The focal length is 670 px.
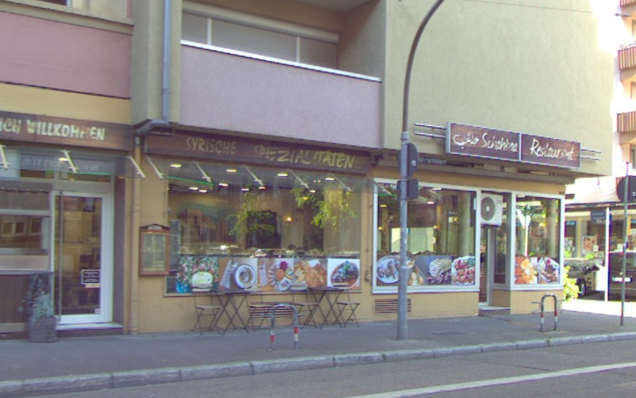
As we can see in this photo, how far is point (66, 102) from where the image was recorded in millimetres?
10313

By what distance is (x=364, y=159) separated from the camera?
1361 centimetres

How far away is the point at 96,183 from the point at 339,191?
5.19m

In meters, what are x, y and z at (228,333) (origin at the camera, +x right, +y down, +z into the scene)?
(-1.47, 2.12, 10.75)

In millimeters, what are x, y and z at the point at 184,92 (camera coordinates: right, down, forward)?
(-2171, -1668, 10845)

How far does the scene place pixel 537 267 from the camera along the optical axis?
667 inches

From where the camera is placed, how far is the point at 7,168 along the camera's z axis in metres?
9.78

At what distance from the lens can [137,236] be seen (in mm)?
10839

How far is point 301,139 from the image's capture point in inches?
502

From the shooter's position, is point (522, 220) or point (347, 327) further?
point (522, 220)

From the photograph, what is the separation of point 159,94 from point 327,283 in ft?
15.7

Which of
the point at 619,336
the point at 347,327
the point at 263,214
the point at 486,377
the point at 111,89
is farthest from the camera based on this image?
the point at 263,214

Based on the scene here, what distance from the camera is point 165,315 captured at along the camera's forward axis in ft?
36.6

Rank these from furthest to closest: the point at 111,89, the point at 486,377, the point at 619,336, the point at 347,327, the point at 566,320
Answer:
the point at 566,320 → the point at 619,336 → the point at 347,327 → the point at 111,89 → the point at 486,377

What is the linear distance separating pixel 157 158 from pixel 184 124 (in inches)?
27.8

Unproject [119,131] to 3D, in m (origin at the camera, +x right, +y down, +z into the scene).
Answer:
(-3.21, -1.05, 10.62)

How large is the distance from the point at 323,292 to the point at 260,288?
1.43m

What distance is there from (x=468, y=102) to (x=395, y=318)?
525 cm

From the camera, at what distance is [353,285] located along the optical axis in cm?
1351

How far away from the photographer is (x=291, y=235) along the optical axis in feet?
53.8

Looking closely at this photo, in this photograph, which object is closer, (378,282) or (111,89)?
(111,89)

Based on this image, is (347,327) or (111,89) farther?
(347,327)

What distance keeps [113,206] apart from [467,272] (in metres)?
8.28
